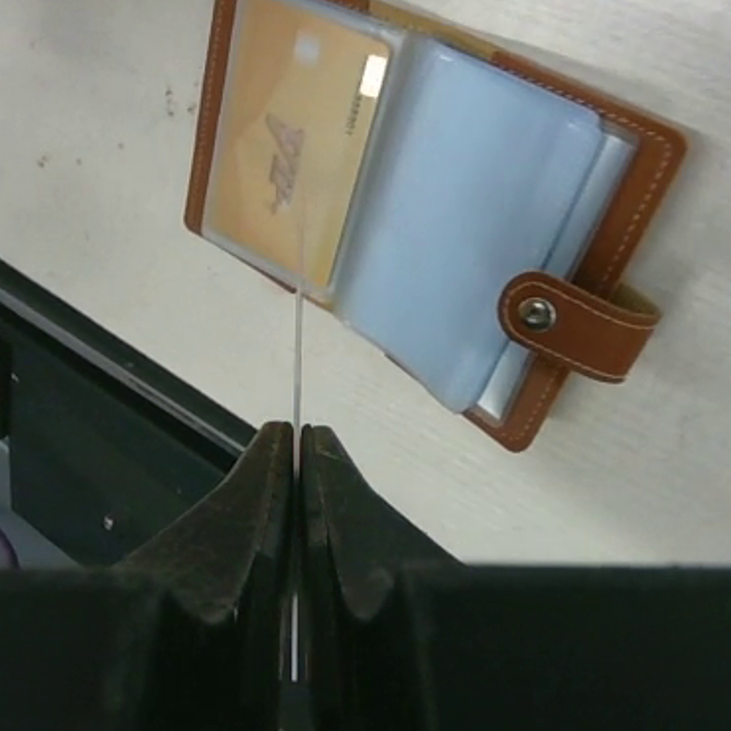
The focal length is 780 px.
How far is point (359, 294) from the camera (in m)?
0.259
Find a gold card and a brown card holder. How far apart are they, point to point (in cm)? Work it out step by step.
Gold card: pixel (304, 75), depth ≈ 24.2 cm
Brown card holder: pixel (588, 326), depth ≈ 19.5 cm
Difference across the image ≈ 10.7 cm
Depth difference = 24.2 - 19.5 = 4.7 cm
Straight-line distance = √(difference across the image² + depth difference²) = √(10.7² + 4.7²) = 11.7 cm
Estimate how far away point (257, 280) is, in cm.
29.9
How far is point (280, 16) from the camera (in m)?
0.240
